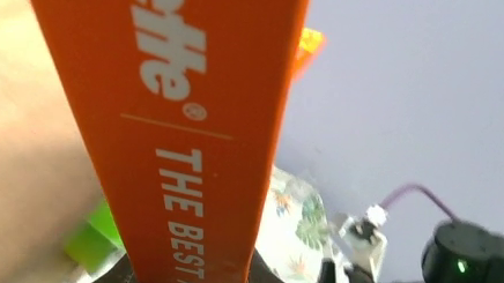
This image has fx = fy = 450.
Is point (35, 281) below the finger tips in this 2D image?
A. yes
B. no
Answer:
A
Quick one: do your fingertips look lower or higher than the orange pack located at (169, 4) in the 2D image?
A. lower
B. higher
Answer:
A
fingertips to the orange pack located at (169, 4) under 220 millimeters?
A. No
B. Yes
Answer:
B
